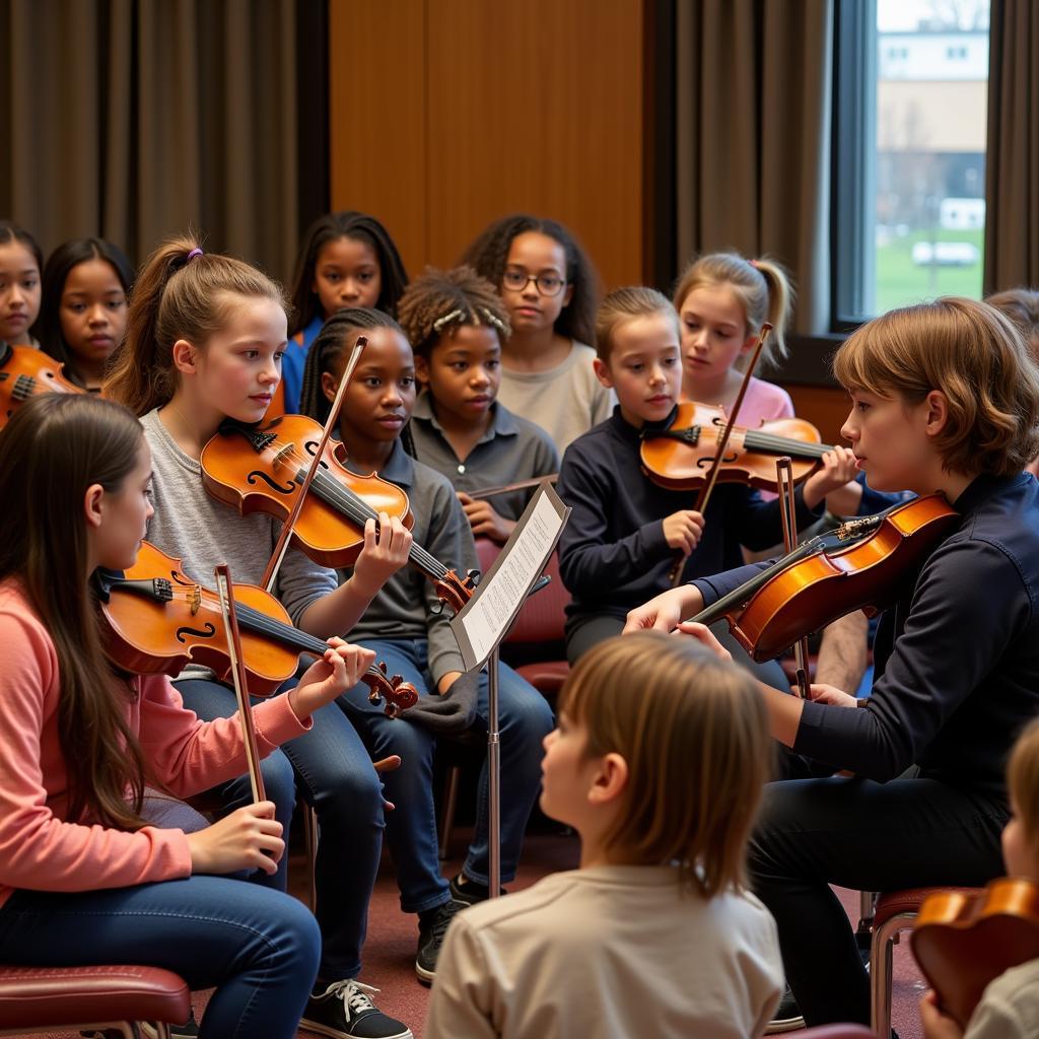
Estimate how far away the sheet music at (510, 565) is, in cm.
552.9
